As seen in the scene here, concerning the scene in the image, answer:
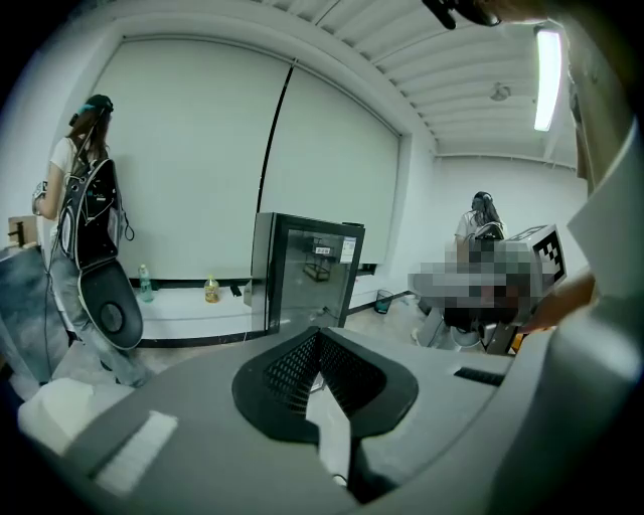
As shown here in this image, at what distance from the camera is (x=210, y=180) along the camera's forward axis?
868 millimetres

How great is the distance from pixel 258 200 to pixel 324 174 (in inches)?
26.36

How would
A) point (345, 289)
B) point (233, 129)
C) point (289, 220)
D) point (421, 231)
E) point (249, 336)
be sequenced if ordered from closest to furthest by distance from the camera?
point (289, 220) → point (345, 289) → point (233, 129) → point (249, 336) → point (421, 231)

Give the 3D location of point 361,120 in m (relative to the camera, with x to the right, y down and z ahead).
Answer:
(0.481, -1.575, 1.388)

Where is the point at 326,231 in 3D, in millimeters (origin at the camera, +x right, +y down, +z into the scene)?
(22, -83, 529)

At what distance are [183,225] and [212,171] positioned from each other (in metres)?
0.433

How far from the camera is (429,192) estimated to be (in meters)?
2.214

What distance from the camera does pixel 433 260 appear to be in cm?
236.5

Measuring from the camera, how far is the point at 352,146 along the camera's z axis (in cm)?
141.6

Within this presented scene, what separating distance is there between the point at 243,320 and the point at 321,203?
48.05 inches

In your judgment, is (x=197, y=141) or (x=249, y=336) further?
(x=249, y=336)

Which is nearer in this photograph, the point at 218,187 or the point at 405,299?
the point at 218,187

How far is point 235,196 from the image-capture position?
99.7 centimetres

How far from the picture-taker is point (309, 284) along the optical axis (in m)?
0.550

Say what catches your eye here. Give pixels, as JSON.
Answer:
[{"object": "backpack", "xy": [89, 215]}]

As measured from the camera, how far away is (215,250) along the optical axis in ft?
3.310

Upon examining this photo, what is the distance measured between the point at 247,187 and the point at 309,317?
1012 millimetres

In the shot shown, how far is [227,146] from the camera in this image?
857 millimetres
